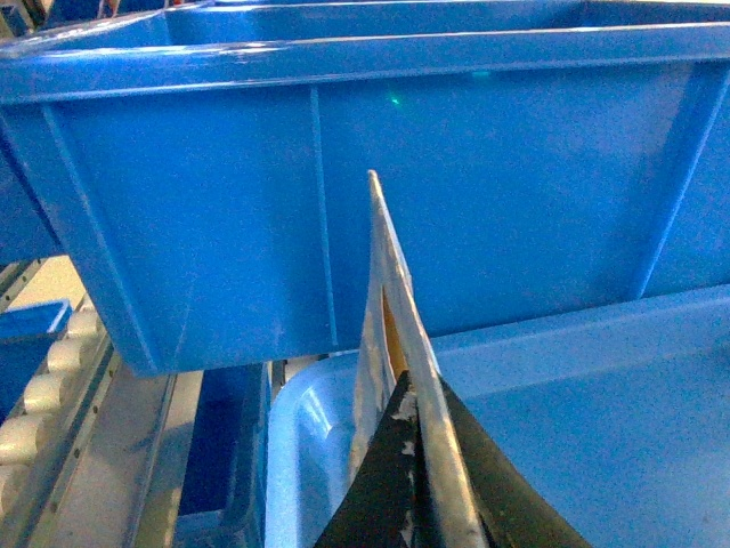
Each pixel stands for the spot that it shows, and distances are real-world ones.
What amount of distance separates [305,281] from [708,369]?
257 millimetres

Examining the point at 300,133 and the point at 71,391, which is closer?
the point at 300,133

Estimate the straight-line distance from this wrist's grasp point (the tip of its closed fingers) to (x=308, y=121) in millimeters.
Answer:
132

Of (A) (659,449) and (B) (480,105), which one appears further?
(A) (659,449)

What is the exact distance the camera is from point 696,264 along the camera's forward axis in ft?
0.937

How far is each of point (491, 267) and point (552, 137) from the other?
2.89 inches

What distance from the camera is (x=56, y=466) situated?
32.2 centimetres

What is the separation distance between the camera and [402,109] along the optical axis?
0.194 meters

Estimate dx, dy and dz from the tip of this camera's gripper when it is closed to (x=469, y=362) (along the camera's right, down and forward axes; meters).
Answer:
(0.043, 0.022, 0.157)

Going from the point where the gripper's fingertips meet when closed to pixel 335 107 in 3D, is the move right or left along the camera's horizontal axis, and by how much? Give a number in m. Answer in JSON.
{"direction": "left", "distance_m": 0.025}

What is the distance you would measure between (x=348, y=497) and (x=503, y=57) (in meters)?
0.180

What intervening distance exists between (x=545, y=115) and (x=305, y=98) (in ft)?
0.358

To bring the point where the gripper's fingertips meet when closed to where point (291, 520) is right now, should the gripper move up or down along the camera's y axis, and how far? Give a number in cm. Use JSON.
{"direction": "down", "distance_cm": 7.5}

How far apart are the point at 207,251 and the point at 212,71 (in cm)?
8.3

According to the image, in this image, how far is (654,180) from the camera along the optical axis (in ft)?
0.808

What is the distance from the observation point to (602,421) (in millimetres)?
262

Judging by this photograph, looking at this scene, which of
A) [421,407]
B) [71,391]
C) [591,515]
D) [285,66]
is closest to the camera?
[421,407]

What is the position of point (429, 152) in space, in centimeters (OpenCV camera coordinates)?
(2.4, -5.9, 20.9)

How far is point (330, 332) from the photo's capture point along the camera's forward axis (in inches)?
10.25

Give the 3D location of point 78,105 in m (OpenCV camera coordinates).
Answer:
(-0.112, -0.067, 0.173)

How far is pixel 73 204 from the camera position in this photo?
0.195 m

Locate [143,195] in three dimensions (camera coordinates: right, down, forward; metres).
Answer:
(-0.102, -0.038, 0.200)

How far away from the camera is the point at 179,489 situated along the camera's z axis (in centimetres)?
24.6

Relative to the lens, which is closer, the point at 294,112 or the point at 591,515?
the point at 294,112

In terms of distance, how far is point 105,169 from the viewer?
0.190 metres

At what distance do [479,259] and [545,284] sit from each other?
5.0 centimetres

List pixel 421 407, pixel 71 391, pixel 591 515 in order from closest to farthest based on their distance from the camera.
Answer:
pixel 421 407
pixel 591 515
pixel 71 391
